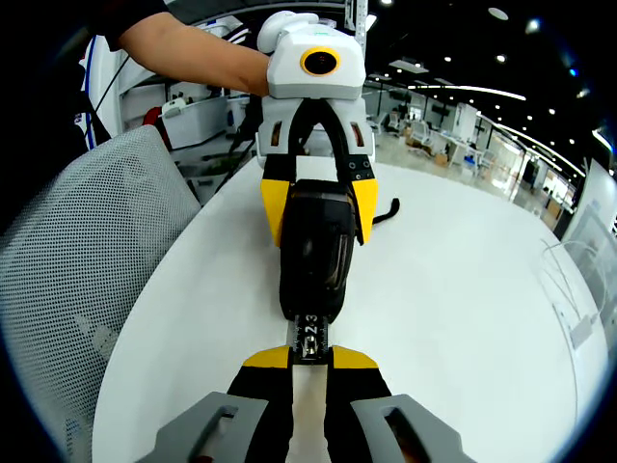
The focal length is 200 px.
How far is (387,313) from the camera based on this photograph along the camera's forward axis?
157mm

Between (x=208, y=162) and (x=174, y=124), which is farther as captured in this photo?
(x=208, y=162)

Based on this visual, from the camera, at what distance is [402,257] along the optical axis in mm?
209

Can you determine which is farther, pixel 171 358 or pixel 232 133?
pixel 232 133

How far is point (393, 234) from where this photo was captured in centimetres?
23.7

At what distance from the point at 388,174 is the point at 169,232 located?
43.0 cm

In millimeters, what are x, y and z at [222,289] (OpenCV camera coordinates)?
(-79, 40, 167)

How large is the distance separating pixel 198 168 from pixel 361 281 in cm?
154.7

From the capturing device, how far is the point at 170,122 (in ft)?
2.784

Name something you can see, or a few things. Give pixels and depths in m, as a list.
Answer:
- blade (310, 334): 0.123 m

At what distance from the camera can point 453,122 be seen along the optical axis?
3.595 m

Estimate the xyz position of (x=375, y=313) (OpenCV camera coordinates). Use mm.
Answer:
(53, 57, 156)

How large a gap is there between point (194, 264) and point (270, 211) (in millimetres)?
109

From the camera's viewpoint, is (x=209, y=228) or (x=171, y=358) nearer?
(x=171, y=358)

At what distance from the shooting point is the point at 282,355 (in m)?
0.091

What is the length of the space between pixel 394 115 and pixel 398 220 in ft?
18.188

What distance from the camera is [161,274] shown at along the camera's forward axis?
0.172 m

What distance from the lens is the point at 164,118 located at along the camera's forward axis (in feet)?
2.678
